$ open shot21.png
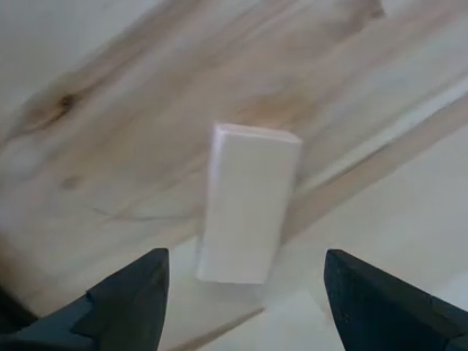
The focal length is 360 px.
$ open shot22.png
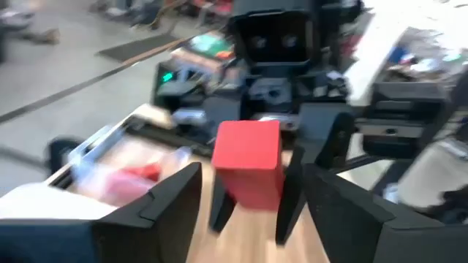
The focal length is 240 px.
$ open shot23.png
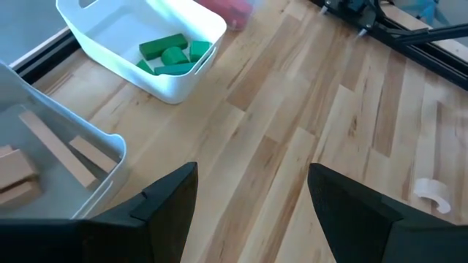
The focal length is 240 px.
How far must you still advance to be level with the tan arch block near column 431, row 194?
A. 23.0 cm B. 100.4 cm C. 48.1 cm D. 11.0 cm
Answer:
A
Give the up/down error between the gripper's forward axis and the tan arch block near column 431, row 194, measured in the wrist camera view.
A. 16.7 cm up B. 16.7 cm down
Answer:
B
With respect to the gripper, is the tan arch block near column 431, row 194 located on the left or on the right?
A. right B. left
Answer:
A
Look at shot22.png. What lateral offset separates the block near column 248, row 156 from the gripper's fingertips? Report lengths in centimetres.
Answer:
0.4 cm to the left.
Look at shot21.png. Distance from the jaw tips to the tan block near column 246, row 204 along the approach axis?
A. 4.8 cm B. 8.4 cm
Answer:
A
